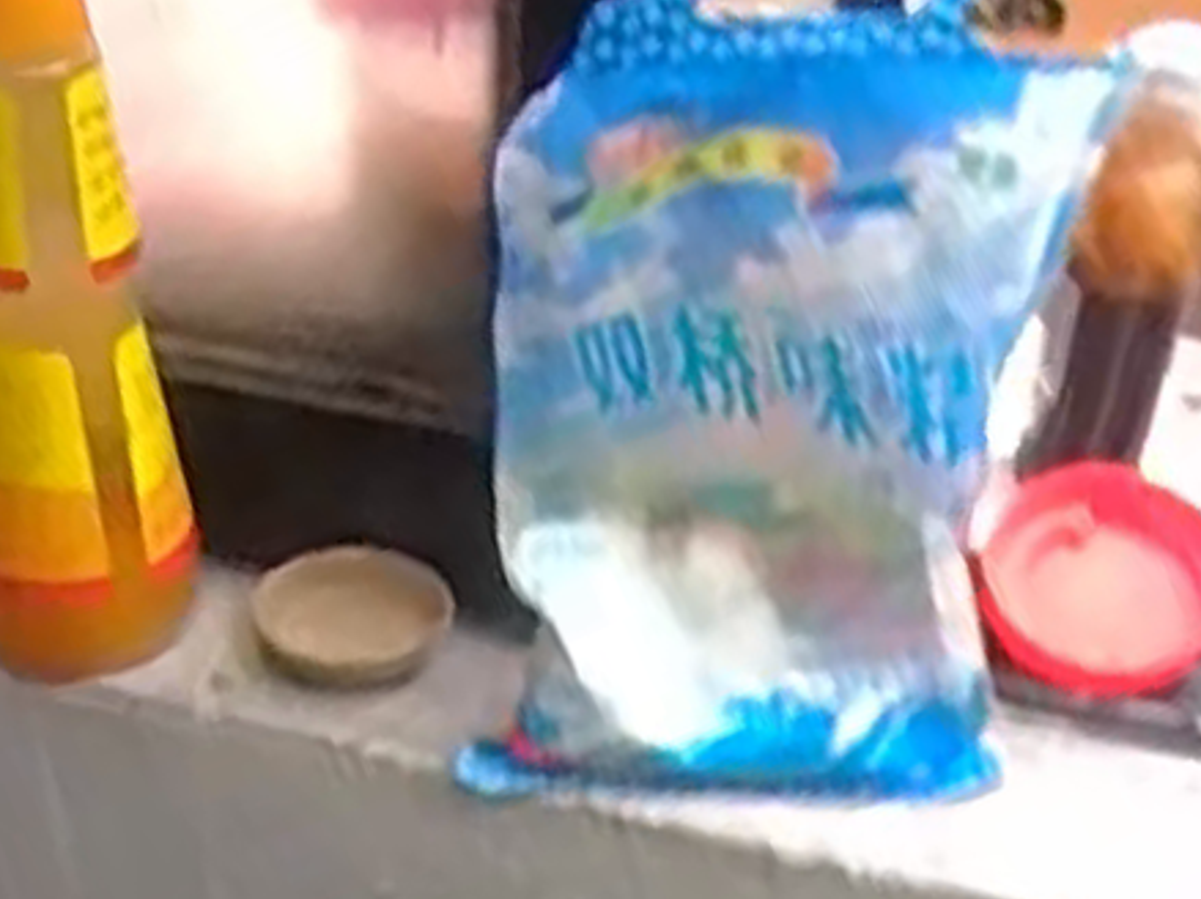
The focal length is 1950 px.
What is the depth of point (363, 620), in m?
0.744
